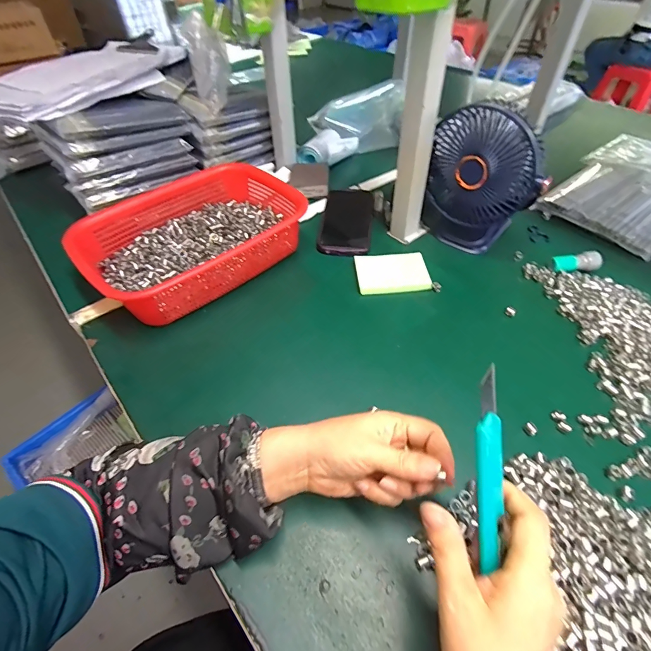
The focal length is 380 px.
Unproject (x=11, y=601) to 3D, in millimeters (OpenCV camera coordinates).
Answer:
(-177, 156, 214)

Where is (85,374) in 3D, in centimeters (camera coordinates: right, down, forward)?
(-121.0, 24.6, 191.0)

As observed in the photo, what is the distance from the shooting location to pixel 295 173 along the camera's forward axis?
707 millimetres

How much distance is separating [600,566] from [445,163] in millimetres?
462

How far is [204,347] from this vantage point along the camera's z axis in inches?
18.60

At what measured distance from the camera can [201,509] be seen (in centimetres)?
28.1

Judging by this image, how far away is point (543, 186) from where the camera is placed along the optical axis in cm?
44.6

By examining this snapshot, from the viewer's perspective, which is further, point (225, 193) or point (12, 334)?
point (12, 334)

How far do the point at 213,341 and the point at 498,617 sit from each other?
0.391 m

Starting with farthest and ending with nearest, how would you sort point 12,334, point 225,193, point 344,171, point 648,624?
point 12,334 > point 344,171 > point 225,193 > point 648,624

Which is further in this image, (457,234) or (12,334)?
(12,334)

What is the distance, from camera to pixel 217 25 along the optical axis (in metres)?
0.497

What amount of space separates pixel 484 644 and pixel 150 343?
0.418 metres

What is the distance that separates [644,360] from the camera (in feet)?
1.318

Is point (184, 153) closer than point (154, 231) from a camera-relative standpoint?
No

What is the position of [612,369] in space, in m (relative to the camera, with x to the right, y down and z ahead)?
(0.314, 0.048, 0.405)

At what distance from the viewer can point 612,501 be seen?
1.007 feet

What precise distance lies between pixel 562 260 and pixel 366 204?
0.305 m

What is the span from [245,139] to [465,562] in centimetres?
69.5

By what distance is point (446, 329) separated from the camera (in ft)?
1.539

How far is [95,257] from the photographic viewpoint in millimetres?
524

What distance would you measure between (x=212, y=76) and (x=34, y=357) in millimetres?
1768

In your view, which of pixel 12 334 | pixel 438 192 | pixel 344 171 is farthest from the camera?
pixel 12 334
